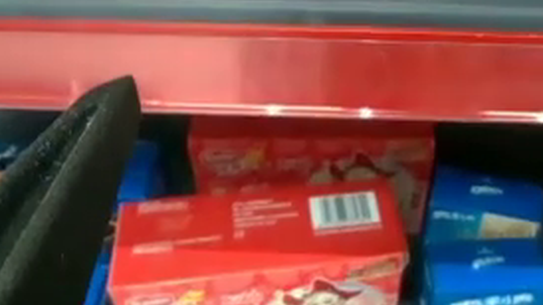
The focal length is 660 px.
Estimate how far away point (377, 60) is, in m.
0.278
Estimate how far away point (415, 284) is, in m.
0.605
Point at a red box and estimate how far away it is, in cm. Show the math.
Position in the image: (256, 272)
Edges: (112, 295), (404, 253)
Size in the image = sqrt((404 - 112)^2 + (295 - 253)^2) = 295 px
True size: about 22.3 cm
Depth = focal length * true size / size in the image = 660 * 22.3 / 295 = 49.9 cm
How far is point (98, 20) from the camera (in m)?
0.281
